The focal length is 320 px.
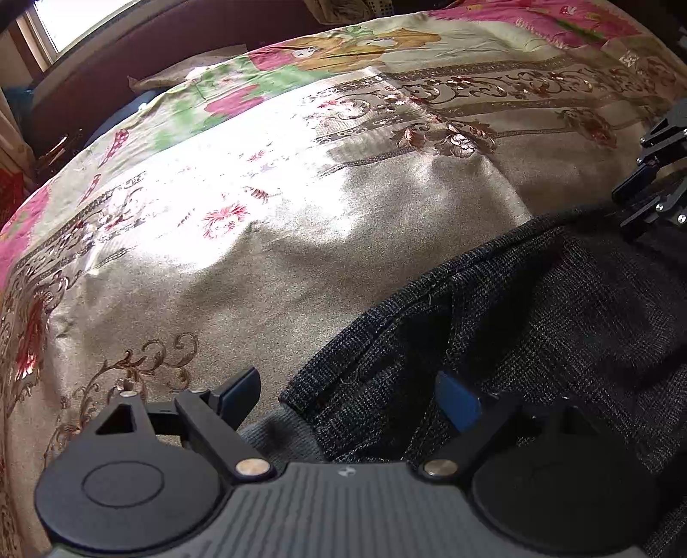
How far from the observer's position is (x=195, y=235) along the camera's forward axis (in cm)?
22.3

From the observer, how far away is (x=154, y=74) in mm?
981

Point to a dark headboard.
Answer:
[107,72]

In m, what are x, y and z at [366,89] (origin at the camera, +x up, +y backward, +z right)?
(0.241, -0.310, 0.022)

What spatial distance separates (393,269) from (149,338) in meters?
0.16

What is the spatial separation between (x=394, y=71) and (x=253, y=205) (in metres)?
0.28

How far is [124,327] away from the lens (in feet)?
0.61

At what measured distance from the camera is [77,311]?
19.7cm

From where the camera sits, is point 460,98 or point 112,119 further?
point 112,119

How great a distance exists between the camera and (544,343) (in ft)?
0.47

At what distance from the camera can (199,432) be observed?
70 mm

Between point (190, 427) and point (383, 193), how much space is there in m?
0.19

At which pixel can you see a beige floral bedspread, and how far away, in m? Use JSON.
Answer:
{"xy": [256, 265], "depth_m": 0.197}

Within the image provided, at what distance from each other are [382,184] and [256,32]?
1.50 meters

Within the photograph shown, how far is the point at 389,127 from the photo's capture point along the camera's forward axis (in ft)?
0.85

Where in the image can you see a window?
(76, 21)

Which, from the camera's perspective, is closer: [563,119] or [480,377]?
[480,377]

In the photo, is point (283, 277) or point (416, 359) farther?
point (283, 277)

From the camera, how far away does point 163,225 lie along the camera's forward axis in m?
0.24

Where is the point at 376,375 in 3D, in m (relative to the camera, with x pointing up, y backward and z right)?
(-0.034, -0.139, 0.013)
